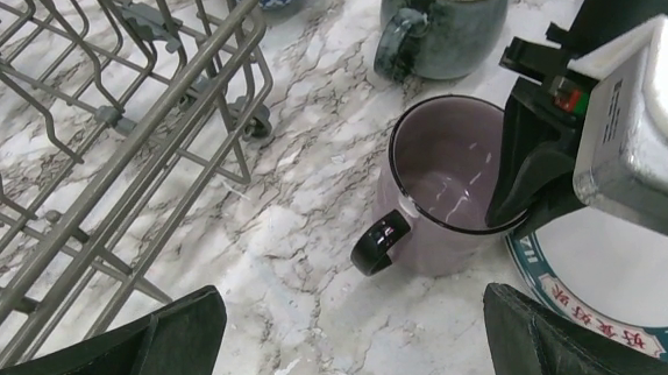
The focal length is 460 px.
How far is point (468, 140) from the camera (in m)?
0.29
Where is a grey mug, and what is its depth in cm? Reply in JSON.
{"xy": [447, 12], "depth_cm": 30.6}
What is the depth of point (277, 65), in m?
0.38
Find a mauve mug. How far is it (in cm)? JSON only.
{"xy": [435, 202], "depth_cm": 32.0}
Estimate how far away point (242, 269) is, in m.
0.31
